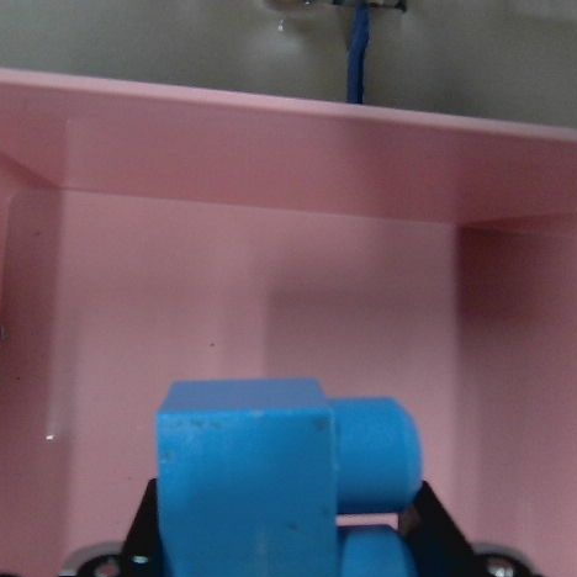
> fingers -> the box at (75, 245): lateral, vertical, depth in centimetres?
Left: 9.1 cm, up: 7.0 cm and forward: 10.2 cm
